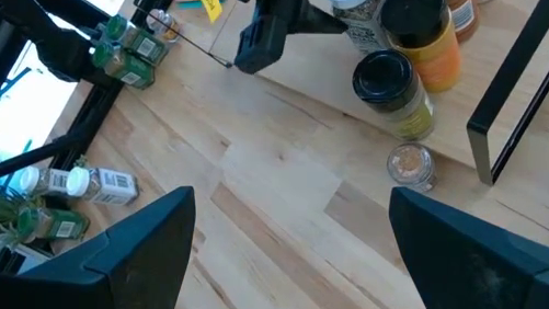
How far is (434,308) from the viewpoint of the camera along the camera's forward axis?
8.7 centimetres

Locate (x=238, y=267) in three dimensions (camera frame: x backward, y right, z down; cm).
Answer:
(-46.6, -4.8, 14.8)

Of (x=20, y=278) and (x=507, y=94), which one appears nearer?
(x=20, y=278)

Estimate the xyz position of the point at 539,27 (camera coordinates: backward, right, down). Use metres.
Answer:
(-0.190, 0.141, -0.068)

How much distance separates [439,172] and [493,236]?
31.8 centimetres

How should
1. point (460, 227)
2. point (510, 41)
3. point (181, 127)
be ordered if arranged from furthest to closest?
point (181, 127) → point (510, 41) → point (460, 227)

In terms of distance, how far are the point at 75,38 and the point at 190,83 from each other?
22.0 cm

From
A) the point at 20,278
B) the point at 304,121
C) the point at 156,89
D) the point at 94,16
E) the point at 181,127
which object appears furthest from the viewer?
the point at 94,16

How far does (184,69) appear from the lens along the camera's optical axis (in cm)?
62.8

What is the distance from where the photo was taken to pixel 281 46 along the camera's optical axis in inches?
10.94

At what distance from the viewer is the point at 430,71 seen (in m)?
0.30

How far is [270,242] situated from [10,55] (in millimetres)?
851

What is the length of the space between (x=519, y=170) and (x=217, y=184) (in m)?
0.36

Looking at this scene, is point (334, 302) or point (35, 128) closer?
point (334, 302)

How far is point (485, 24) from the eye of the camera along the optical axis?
0.33 m

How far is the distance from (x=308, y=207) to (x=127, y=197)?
33.1 cm

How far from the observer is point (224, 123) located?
0.54m

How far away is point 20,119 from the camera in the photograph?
9.506 ft

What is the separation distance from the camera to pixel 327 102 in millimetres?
406

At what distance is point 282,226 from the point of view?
0.45 metres

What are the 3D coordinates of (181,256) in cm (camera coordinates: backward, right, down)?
(-9.3, -2.5, 2.7)

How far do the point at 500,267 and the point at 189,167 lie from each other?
1.718 ft

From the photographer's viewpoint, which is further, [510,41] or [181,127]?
[181,127]
